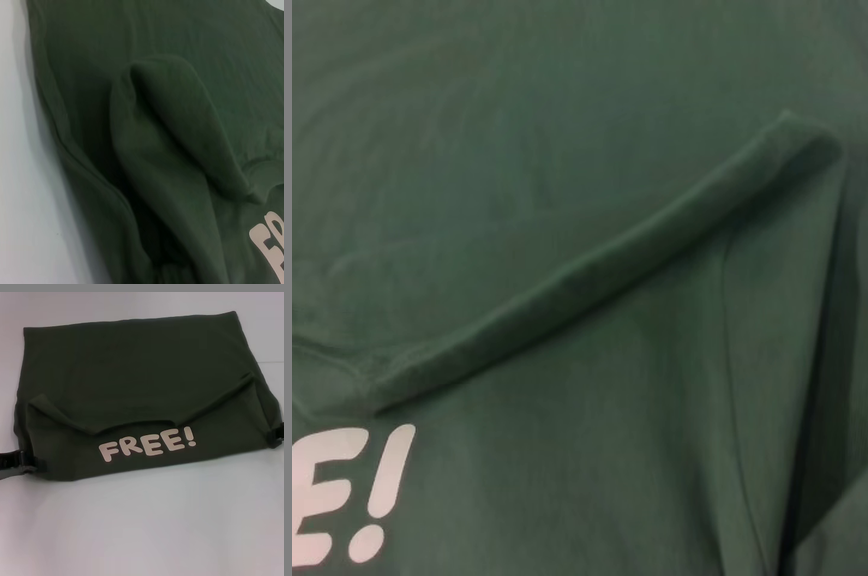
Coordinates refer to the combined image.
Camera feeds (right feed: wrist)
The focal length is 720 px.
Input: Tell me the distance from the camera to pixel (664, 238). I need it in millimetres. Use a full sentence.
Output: Relative to the camera, pixel (664, 238) sits at a depth of 266 mm.
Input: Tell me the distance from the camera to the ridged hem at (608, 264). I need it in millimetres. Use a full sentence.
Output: Relative to the camera, the ridged hem at (608, 264) sits at a depth of 269 mm.
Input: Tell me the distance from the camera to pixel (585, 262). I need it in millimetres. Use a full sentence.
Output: Relative to the camera, pixel (585, 262) sits at a depth of 275 mm.
